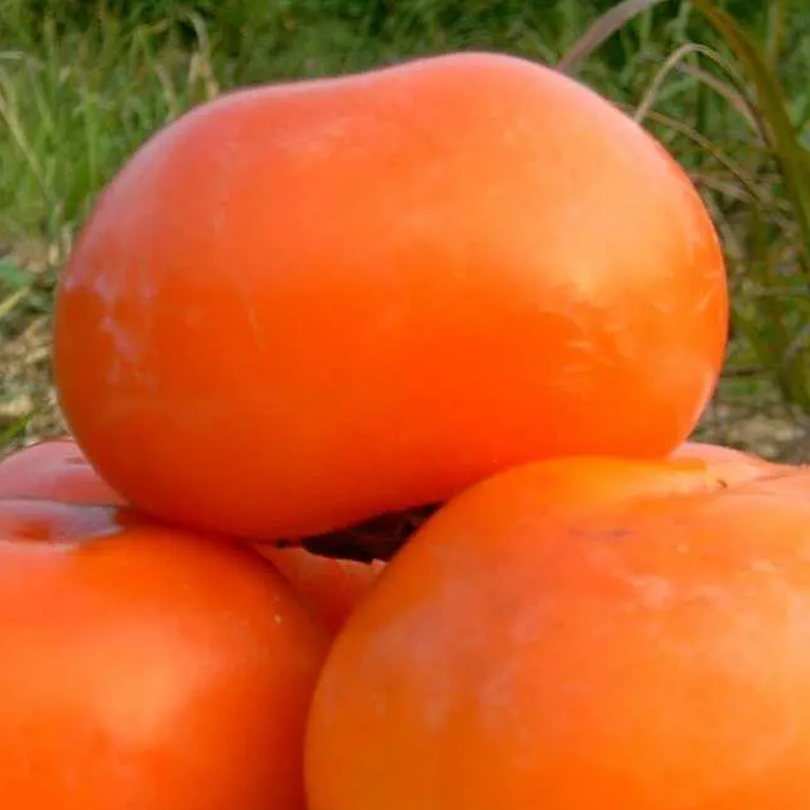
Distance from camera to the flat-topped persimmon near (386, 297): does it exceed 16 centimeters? Yes.
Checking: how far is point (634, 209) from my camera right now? 36.5 centimeters.
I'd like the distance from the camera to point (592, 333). 36.0 centimeters.
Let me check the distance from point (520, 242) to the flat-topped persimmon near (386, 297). 1.8 centimeters.
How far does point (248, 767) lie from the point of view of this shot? 36.6 centimeters.
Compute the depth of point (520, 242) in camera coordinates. 35.8 centimeters.
